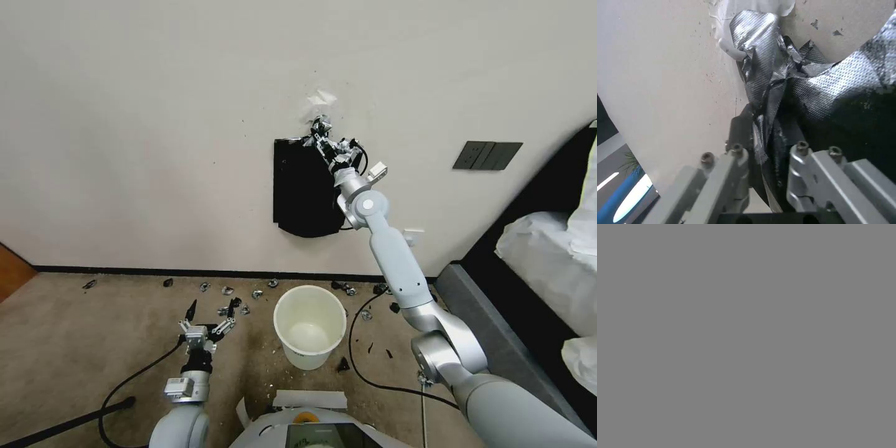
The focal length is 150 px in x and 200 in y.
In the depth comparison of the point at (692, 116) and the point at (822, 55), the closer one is the point at (822, 55).
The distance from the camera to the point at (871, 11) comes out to 9.1 cm.
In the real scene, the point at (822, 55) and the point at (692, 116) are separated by 26.2 cm, point to point.
